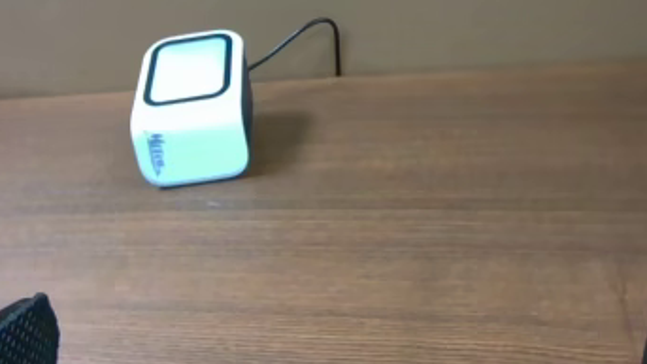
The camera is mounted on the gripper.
Prompt: Side offset from my fingertips to the white barcode scanner (inches)? Format: JSON Use signs: + is right.
Response: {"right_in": -4.9}

Prompt: What's the depth of the white barcode scanner in this frame (inches)? Format: JSON
Response: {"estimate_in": 18.9}

